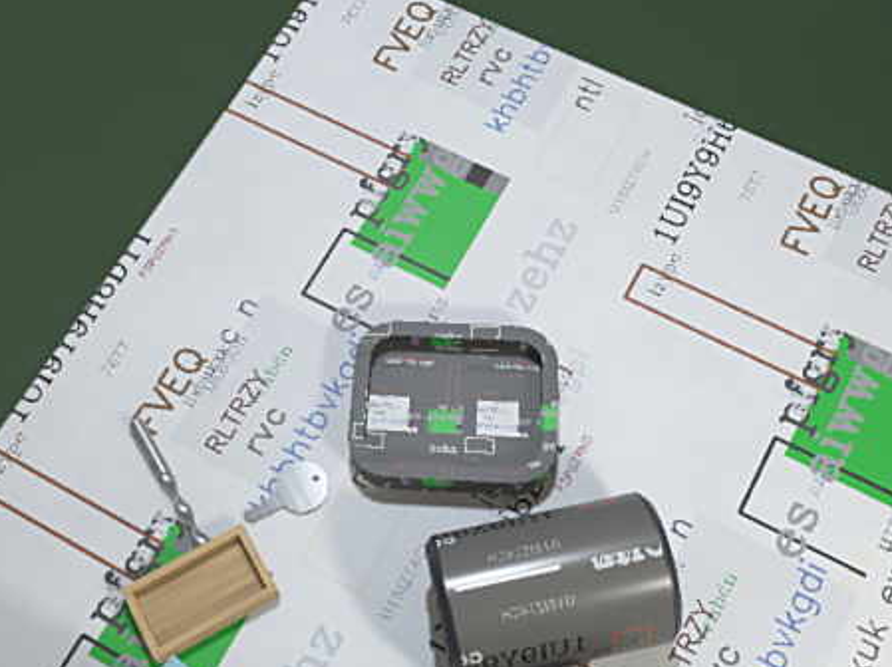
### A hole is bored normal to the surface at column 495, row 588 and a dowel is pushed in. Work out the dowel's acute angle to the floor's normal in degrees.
3

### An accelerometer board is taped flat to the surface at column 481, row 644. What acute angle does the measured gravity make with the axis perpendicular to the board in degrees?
40

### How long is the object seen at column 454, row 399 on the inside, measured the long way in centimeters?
9.2

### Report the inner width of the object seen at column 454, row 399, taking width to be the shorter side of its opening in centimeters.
7.1

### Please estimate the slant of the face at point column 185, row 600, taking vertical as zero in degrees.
90

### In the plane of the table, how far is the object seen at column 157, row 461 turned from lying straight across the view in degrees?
58

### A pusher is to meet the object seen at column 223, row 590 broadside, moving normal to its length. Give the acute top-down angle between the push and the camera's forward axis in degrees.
30

